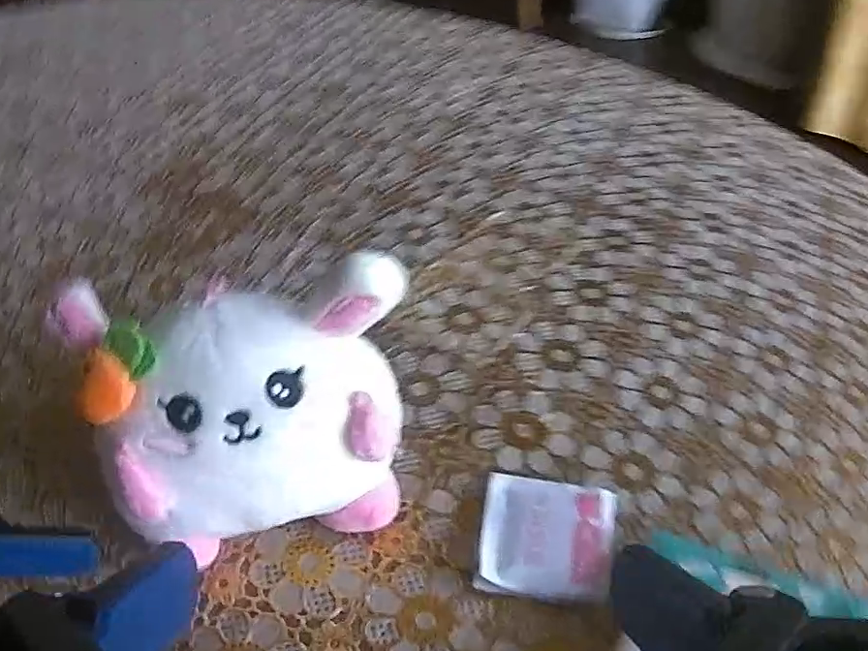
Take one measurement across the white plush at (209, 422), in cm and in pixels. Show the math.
True size ≈ 10.4 cm
Endpoints: (96, 446), (395, 384)
Apparent size = sqrt((395 - 96)^2 + (446 - 384)^2) = 305 px
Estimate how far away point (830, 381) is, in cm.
31.9
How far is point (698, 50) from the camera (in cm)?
153.0
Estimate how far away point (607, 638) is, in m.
0.247
